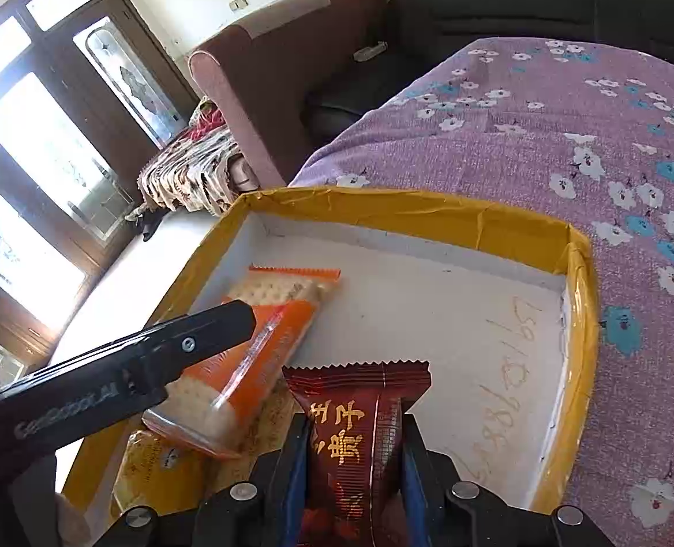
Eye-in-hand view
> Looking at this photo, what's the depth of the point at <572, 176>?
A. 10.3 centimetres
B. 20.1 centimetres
B
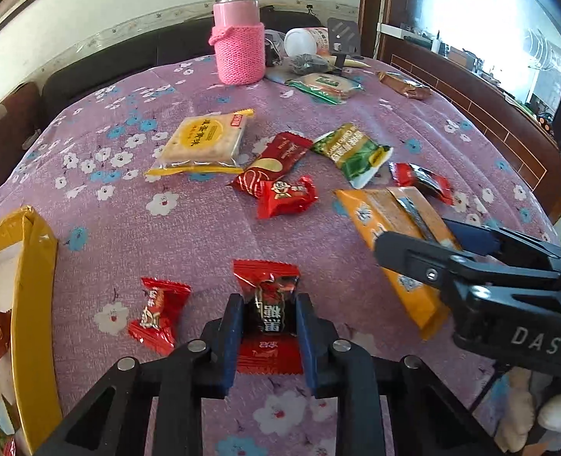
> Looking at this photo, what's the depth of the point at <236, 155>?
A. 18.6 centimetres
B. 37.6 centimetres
A
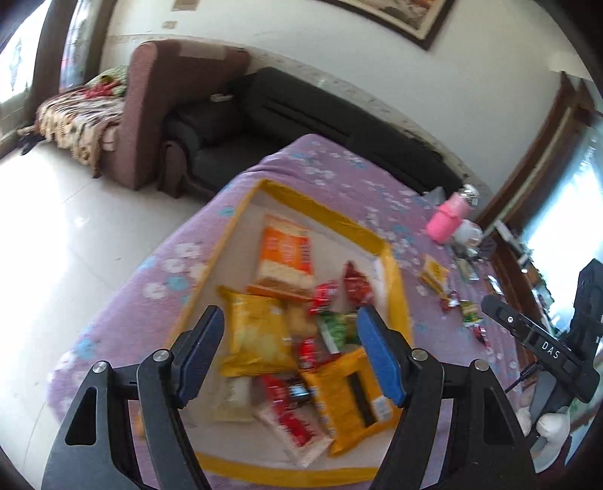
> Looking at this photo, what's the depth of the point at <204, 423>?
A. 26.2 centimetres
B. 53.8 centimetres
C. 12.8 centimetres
C
